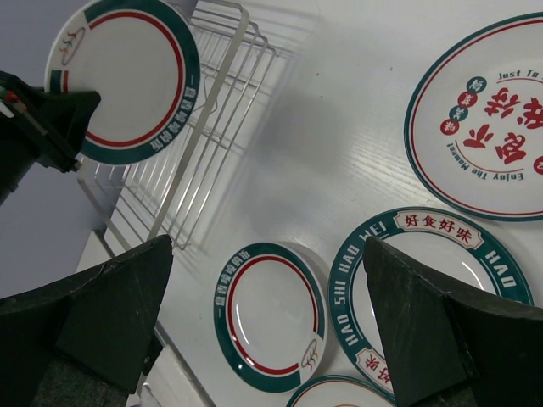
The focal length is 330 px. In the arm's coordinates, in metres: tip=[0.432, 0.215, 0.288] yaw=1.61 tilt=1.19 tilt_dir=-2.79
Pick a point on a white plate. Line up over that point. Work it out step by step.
White plate: at (268, 305)
Going straight down, the gripper lands at: (426, 259)
Gap right in the picture: about -0.221 m
Gap up in the picture: about -0.060 m
Picture right, in the arm's axes = (cos(yaw), sin(yaw)) = (cos(1.61), sin(1.61)) = (-0.039, 0.999)
Picture up, in the arm's axes = (-sin(yaw), cos(yaw)) = (-0.999, -0.039)
Move = gap right * picture right + gap up * picture up = -0.221 * (-0.039, 0.999) + (-0.060) * (-0.999, -0.039) = (0.069, -0.218) m
Goal = tip + move = (0.432, 0.215) + (0.069, -0.218) = (0.501, -0.003) m
Distance to move = sqrt(0.069^2 + (-0.218)^2) = 0.229 m
Already lined up (within 0.02 m)? 0.229 >= 0.02, so no
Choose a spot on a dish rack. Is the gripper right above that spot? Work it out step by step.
Dish rack: at (234, 46)
Going straight down, the gripper lands at: (426, 259)
Gap right in the picture: about -0.190 m
Gap up in the picture: about 0.281 m
Picture right, in the arm's axes = (cos(yaw), sin(yaw)) = (cos(1.61), sin(1.61)) = (-0.039, 0.999)
Picture up, in the arm's axes = (-sin(yaw), cos(yaw)) = (-0.999, -0.039)
Move = gap right * picture right + gap up * picture up = -0.190 * (-0.039, 0.999) + 0.281 * (-0.999, -0.039) = (-0.273, -0.201) m
Goal = tip + move = (0.432, 0.215) + (-0.273, -0.201) = (0.159, 0.014) m
Distance to move = sqrt((-0.273)^2 + (-0.201)^2) = 0.339 m
Lined up (within 0.02 m)? 0.339 >= 0.02, so no
